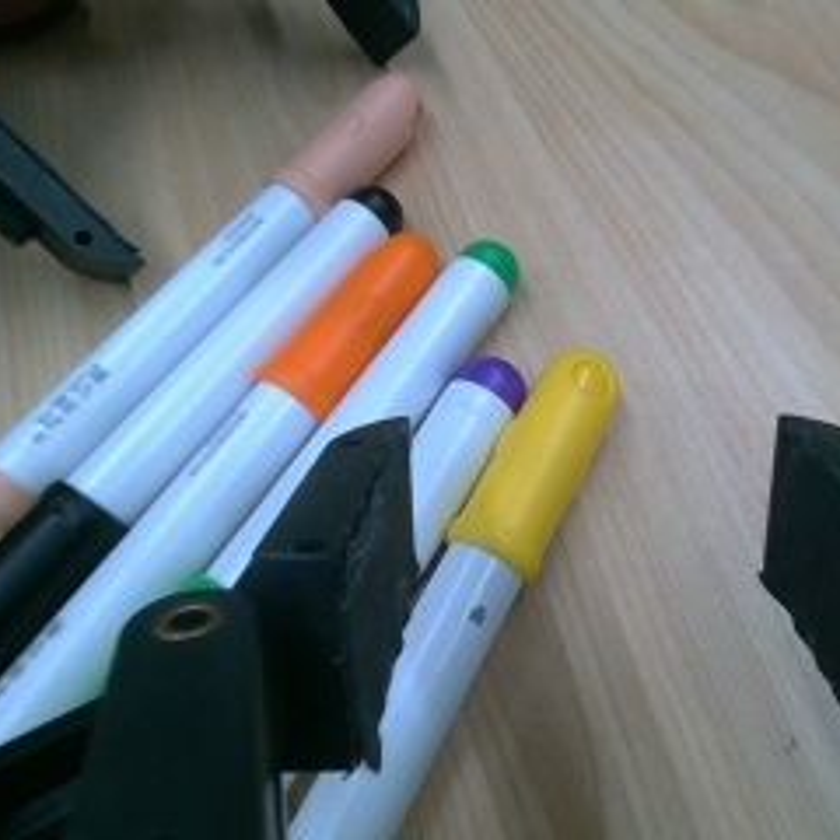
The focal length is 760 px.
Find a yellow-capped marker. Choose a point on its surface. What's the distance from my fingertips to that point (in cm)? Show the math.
Where the fingertips would meet: at (586, 479), depth ≈ 11.2 cm
Yellow-capped marker: at (530, 481), depth ≈ 13.5 cm
Ahead = object depth − fingertip depth = 13.5 − 11.2 = 2.3 cm
Right of the fingertips ≈ -0.8 cm
Down from the fingertips ≈ 0.2 cm
Distance = √(ahead² + right² + down²) = √(2.3² + (-0.8)² + 0.2²) = 2.4 cm
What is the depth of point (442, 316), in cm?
15.3
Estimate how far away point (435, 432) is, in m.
0.14
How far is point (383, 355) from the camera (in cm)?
15.0
